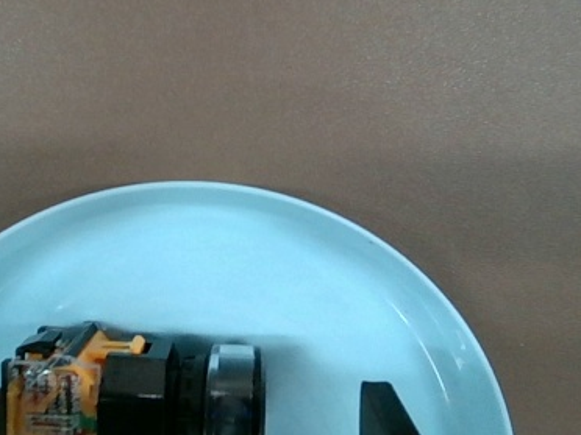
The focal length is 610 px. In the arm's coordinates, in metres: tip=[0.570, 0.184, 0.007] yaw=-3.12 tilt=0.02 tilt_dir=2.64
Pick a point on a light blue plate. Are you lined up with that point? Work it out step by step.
Light blue plate: pixel (186, 240)
Going straight down, the gripper lands at: (185, 397)
Error right in the image ≈ 0.001 m
Error up in the image ≈ 0.041 m
Image right, in the arm's axes = (cos(yaw), sin(yaw)) = (cos(-3.12), sin(-3.12)) = (-1.000, -0.022)
Image up, in the arm's axes = (-sin(yaw), cos(yaw)) = (0.022, -1.000)
Move = error right * image right + error up * image up = 0.001 * (-1.000, -0.022) + 0.041 * (0.022, -1.000) = (0.000, -0.041) m
Goal = tip + move = (0.570, 0.184) + (0.000, -0.041) = (0.570, 0.143) m
Length of the move = sqrt(0.000^2 + (-0.041)^2) = 0.041 m
Lined up (within 0.02 m)? 0.041 >= 0.02, so no
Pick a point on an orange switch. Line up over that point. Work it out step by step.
Orange switch: pixel (127, 412)
Going straight down, the gripper lands at: (185, 397)
Error right in the image ≈ -0.013 m
Error up in the image ≈ 0.005 m (measured parallel to the ground, though from here the point appears below the landing spot)
Image right, in the arm's axes = (cos(yaw), sin(yaw)) = (cos(-3.12), sin(-3.12)) = (-1.000, -0.022)
Image up, in the arm's axes = (-sin(yaw), cos(yaw)) = (0.022, -1.000)
Move = error right * image right + error up * image up = -0.013 * (-1.000, -0.022) + 0.005 * (0.022, -1.000) = (0.013, -0.005) m
Goal = tip + move = (0.570, 0.184) + (0.013, -0.005) = (0.583, 0.179) m
Length of the move = sqrt(0.013^2 + (-0.005)^2) = 0.014 m
Already lined up (within 0.02 m)? 0.014 < 0.02, so yes
